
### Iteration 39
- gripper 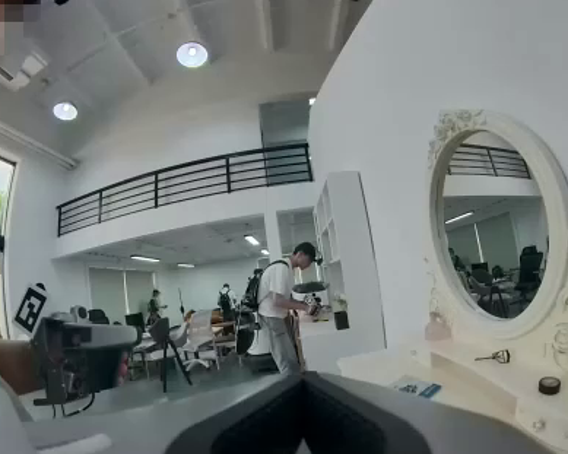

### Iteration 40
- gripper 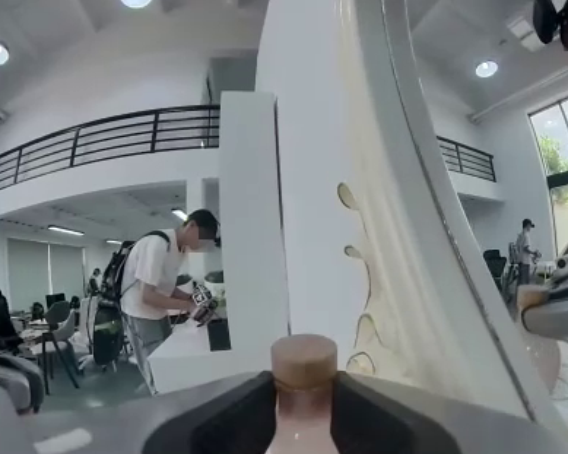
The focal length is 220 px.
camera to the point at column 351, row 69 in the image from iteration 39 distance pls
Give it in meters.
1.4

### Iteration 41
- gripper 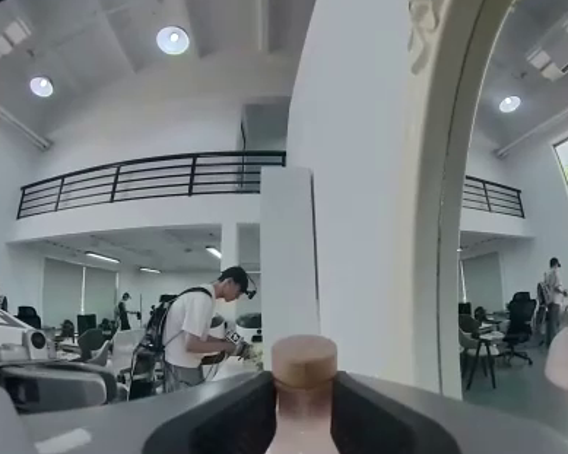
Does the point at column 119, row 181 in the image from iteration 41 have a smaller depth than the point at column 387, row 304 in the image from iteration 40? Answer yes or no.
no
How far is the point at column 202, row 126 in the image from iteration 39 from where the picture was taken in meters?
4.7
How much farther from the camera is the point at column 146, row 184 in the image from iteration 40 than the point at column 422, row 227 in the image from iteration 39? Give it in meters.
2.2
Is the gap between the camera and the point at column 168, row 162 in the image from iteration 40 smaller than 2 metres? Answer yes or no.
no
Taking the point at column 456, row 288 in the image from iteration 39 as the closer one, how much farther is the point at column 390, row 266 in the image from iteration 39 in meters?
0.6
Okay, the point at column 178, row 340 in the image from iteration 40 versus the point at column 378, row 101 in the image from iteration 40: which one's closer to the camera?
point at column 378, row 101 in the image from iteration 40
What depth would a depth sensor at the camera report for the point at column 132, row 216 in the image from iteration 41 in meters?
3.3
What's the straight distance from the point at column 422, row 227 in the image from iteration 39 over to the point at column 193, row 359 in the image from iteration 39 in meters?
3.4
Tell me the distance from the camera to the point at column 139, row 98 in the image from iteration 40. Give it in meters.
3.5
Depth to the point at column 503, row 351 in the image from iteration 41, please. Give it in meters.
2.1
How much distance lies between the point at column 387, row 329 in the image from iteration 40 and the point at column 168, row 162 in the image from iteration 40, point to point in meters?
3.5
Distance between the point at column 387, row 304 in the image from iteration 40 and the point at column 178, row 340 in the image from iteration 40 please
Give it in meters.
1.1
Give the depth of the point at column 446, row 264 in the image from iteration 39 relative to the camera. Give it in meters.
0.7
